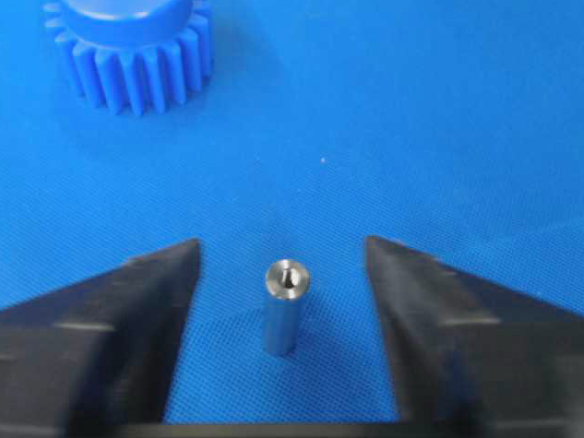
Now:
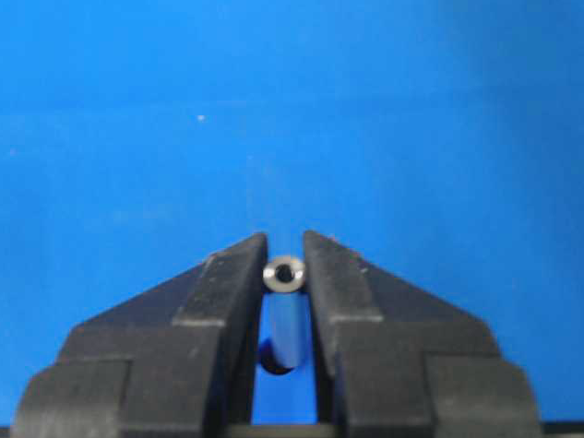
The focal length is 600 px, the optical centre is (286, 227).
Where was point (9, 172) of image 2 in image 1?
out of view
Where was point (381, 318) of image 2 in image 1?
on the gripper
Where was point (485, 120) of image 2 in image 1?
out of view
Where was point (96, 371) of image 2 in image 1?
on the gripper
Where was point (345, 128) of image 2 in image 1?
out of view
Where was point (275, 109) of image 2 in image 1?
out of view
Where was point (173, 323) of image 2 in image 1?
on the gripper
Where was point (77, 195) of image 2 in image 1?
out of view
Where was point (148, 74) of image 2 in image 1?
out of view
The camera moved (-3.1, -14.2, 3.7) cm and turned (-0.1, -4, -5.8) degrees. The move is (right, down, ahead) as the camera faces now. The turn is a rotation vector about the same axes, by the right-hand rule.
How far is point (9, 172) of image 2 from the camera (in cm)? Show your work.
Same point in image 1: out of view, so can't triangulate
Depth by eye ≈ 29.8 cm
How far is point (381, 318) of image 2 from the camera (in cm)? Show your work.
Same point in image 1: it moves with the camera, so can't triangulate
Depth by eye ≈ 9.6 cm
